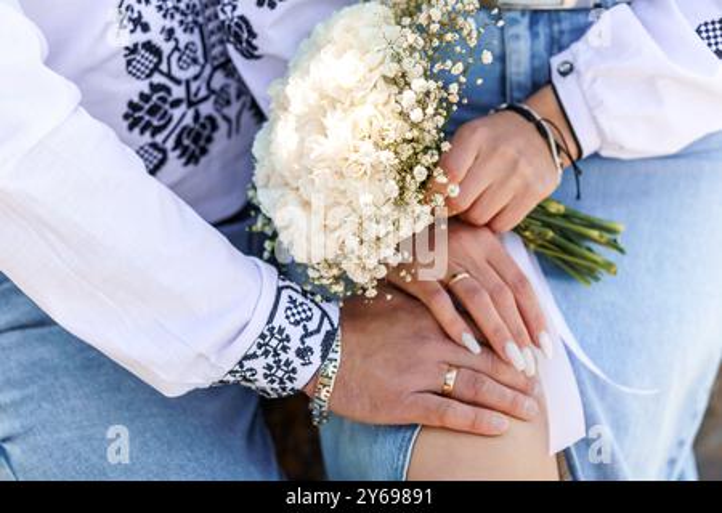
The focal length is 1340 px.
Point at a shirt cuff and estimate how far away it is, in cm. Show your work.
Location: (287, 343)
Edges: (255, 390), (320, 300)
Size in the image = √((320 - 255)² + (390 - 300)²) = 111 px
Real size ≈ 9.3 cm
Distance = focal length · real size / size in the image = 1340 · 9.3 / 111 = 112.3 cm
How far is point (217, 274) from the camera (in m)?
1.097
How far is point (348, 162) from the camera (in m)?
1.042
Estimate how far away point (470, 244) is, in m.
1.166
